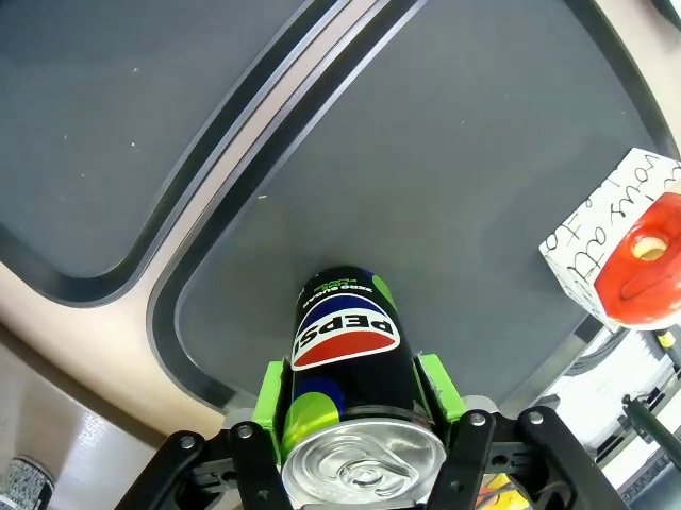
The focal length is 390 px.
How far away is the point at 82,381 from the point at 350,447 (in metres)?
0.22

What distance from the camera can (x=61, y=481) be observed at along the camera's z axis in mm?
256

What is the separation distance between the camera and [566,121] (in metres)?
0.19

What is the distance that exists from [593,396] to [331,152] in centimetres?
61.9

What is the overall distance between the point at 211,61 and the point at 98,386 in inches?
8.70

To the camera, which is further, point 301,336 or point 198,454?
point 301,336

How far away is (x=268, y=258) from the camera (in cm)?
20.3

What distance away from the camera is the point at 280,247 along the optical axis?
202 millimetres

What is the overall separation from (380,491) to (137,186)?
177 mm

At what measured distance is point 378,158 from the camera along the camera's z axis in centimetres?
19.0

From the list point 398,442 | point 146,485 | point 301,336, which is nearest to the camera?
point 146,485

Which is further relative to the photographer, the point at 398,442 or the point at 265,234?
the point at 265,234

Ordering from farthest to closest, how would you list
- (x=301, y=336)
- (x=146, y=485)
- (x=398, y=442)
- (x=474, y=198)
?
(x=474, y=198) → (x=301, y=336) → (x=398, y=442) → (x=146, y=485)

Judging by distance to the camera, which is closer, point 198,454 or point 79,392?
point 198,454

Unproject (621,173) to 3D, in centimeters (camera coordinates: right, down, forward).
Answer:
(18.4, -5.6, 20.1)

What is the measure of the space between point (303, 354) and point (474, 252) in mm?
128

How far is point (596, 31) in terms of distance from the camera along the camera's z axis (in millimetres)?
169

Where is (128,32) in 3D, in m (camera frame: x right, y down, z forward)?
(-0.106, -0.114, 0.148)

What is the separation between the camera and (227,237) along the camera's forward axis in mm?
196

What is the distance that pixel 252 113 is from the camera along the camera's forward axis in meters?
0.17

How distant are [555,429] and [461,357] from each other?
0.16 m

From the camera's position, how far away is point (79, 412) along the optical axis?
225 mm

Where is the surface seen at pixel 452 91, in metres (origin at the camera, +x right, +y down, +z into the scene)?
(0.058, -0.087, 0.181)
